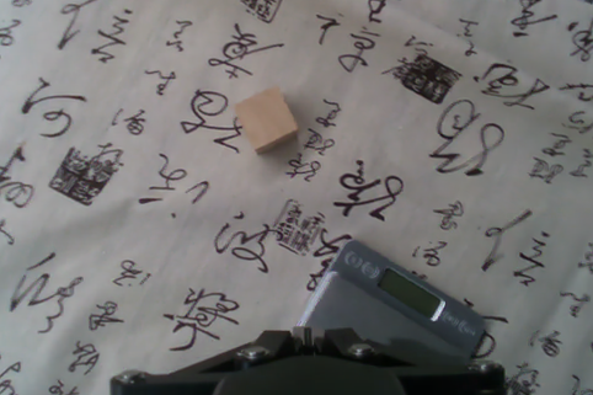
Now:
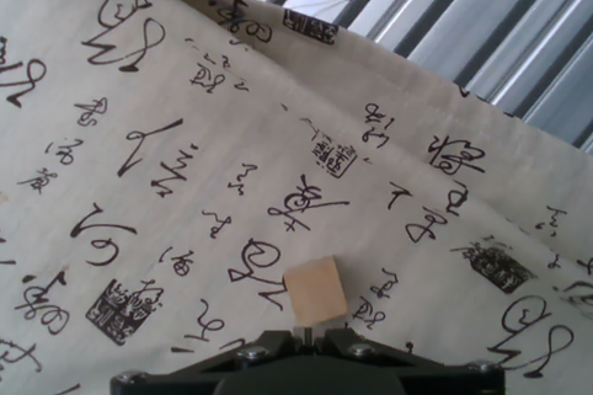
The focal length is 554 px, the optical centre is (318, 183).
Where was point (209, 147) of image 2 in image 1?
[142, 9]
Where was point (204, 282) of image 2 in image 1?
[160, 137]
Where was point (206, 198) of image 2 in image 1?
[147, 58]
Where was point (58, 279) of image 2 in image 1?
[16, 156]
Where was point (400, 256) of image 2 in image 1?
[338, 86]
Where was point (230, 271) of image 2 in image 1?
[183, 123]
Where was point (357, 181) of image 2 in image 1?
[287, 22]
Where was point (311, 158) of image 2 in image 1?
[241, 7]
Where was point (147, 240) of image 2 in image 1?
[97, 106]
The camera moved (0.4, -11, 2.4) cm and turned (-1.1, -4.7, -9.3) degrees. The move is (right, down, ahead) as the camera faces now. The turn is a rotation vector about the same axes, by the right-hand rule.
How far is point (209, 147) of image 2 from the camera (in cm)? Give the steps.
In image 1: (142, 9)
Lens distortion: small
Corrected for the turn = (142, 9) rotated by (1.1, 4.7, 9.3) degrees = (220, -21)
Disparity in y = -21 - 147 = -168 px
Pixels from centre = -21 - 183 = -204 px
Depth = (focal length * move down - pixels from centre * move ahead) / disparity = (554 * (-11) - (-204) * 2.4) / (-168) = (-6094 - (-489.6)) / (-168) = -5604.4 / (-168) = 33.4 cm
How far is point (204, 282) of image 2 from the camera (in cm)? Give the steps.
In image 1: (160, 137)
Lens distortion: small
Corrected for the turn = (160, 137) rotated by (1.1, 4.7, 9.3) degrees = (218, 106)
Disparity in y = 106 - 282 = -176 px
Pixels from centre = 106 - 183 = -77 px
Depth = (focal length * move down - pixels from centre * move ahead) / disparity = (554 * (-11) - (-77) * 2.4) / (-176) = (-6094 - (-184.8)) / (-176) = -5909.2 / (-176) = 33.6 cm
